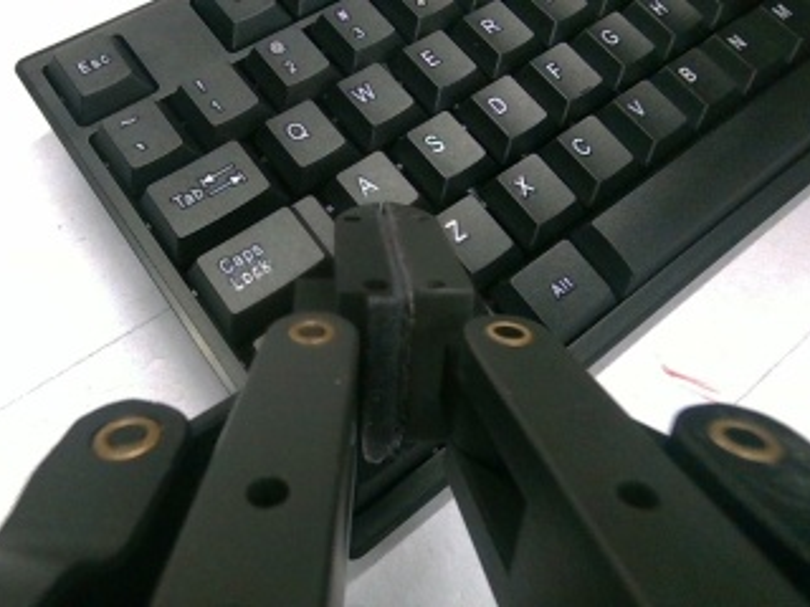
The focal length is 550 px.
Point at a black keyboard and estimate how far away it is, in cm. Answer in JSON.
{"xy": [601, 130], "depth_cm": 12.3}
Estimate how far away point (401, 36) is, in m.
0.132
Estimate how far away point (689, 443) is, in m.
0.061
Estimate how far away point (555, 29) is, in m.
0.133
